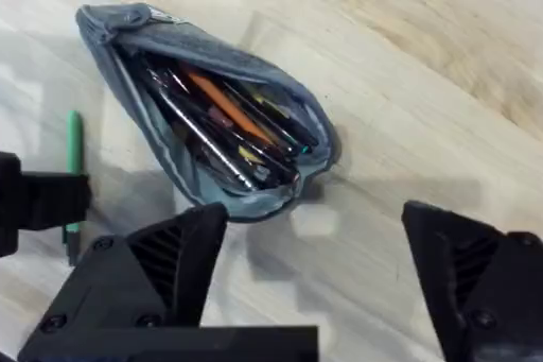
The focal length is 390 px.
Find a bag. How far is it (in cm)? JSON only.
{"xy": [120, 28], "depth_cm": 26.8}
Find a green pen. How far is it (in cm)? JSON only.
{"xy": [75, 123], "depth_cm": 36.2}
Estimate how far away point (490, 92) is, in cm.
36.5
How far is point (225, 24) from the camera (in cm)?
36.4
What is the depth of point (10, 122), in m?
0.37
